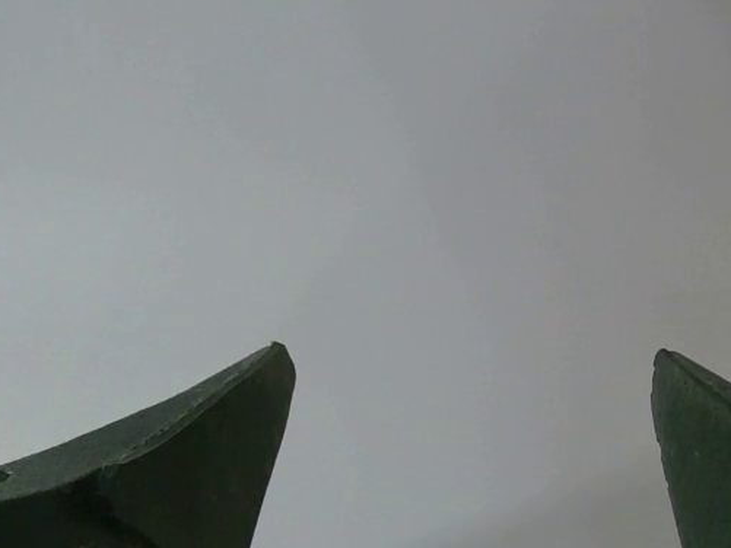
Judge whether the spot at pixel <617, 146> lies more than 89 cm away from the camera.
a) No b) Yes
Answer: a)
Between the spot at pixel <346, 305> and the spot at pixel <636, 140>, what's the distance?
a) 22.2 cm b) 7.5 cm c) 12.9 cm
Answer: a)
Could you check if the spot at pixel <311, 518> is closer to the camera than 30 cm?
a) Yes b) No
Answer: b)
